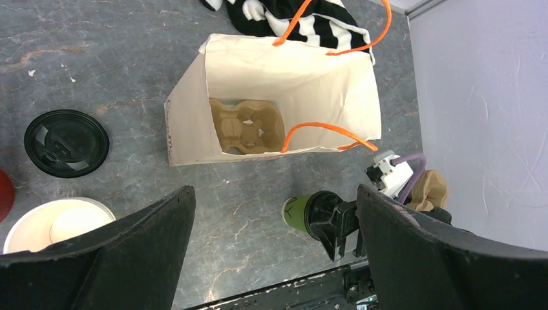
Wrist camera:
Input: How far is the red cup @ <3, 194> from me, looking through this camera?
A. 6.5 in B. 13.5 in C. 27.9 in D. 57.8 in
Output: B
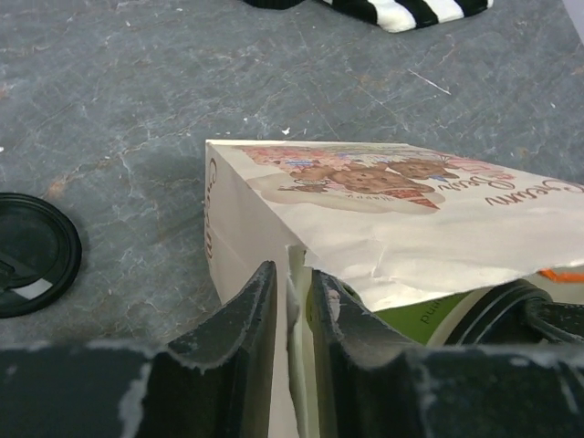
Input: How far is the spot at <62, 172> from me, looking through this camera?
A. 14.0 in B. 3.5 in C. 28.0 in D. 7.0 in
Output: A
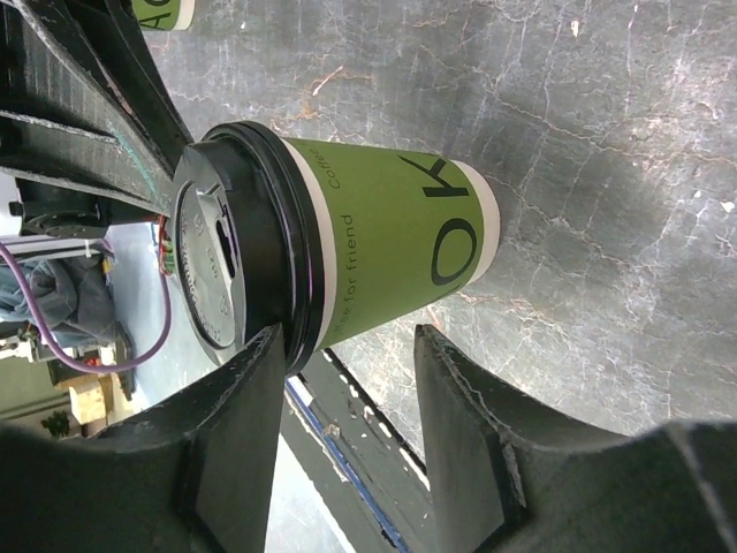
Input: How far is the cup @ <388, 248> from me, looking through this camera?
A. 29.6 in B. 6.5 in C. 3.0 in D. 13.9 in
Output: B
